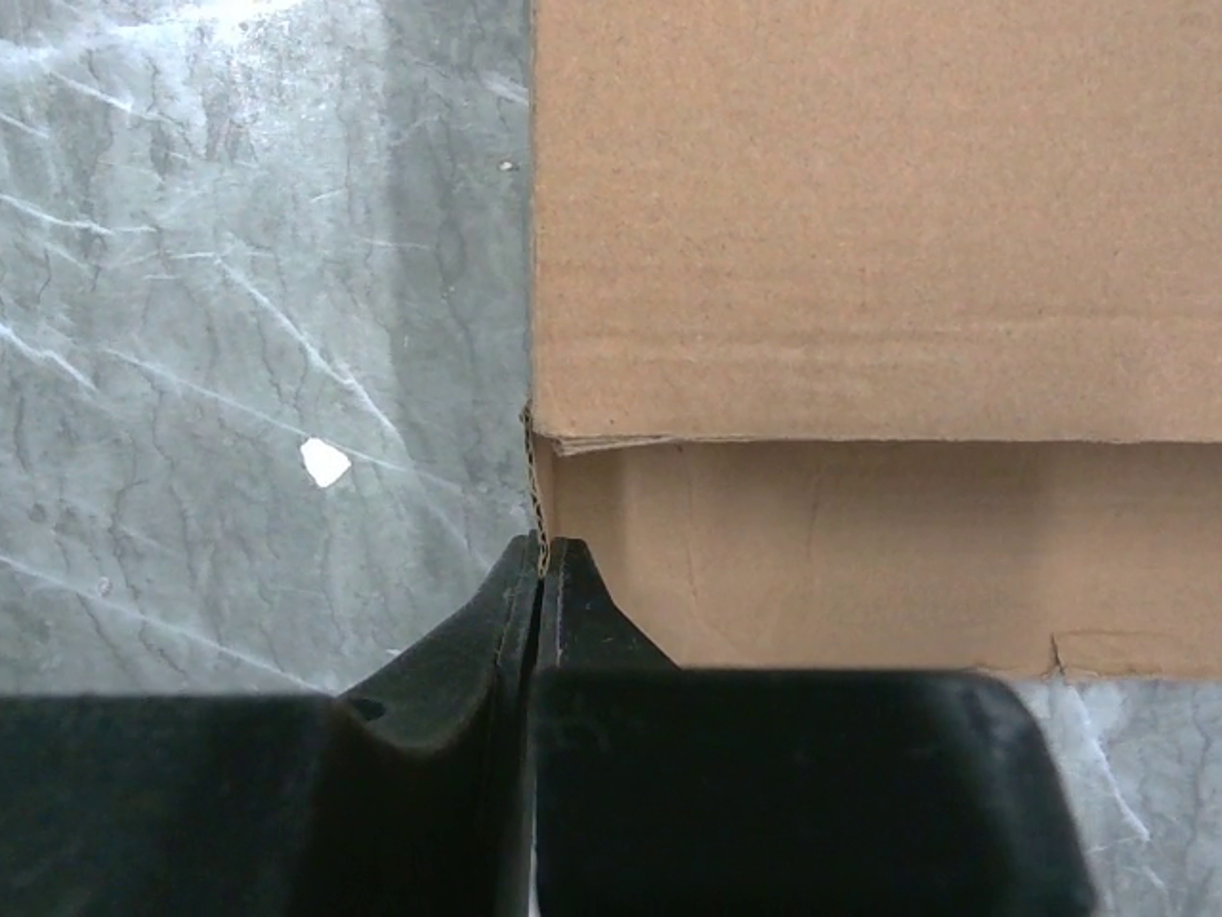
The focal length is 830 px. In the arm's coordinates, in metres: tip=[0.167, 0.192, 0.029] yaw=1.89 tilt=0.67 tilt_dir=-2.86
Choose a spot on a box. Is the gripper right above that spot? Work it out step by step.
Box: pixel (953, 396)
Where the gripper would land: (552, 525)
Gap right in the picture ≈ 0.051 m
Gap up in the picture ≈ 0.035 m
Picture right, in the arm's axes = (cos(yaw), sin(yaw)) = (cos(1.89), sin(1.89)) = (-0.314, 0.949)
Picture up, in the arm's axes = (-sin(yaw), cos(yaw)) = (-0.949, -0.314)
Move = gap right · picture right + gap up · picture up = 0.051 · (-0.314, 0.949) + 0.035 · (-0.949, -0.314) = (-0.049, 0.037) m
Goal = tip + move = (0.167, 0.192) + (-0.049, 0.037) = (0.118, 0.229) m
Distance to move = √((-0.049)² + 0.037²) = 0.061 m
Lined up (within 0.02 m)? 0.061 ≥ 0.02, so no
